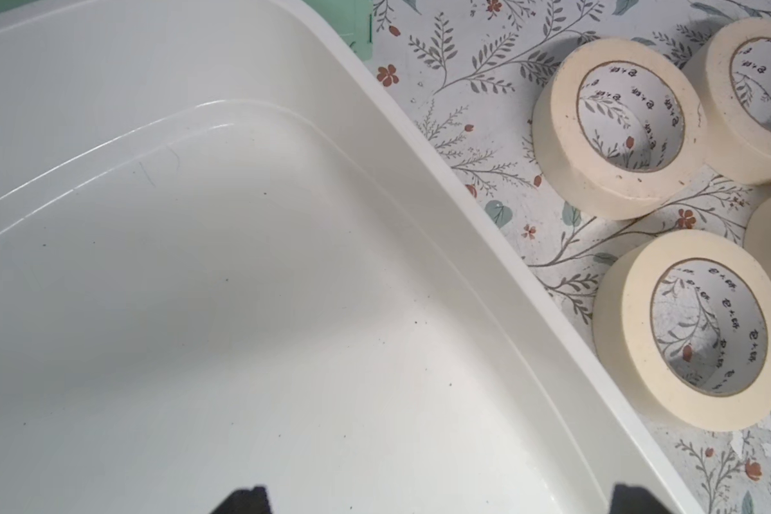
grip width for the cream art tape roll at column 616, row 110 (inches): 4.3
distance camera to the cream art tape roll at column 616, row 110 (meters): 0.339
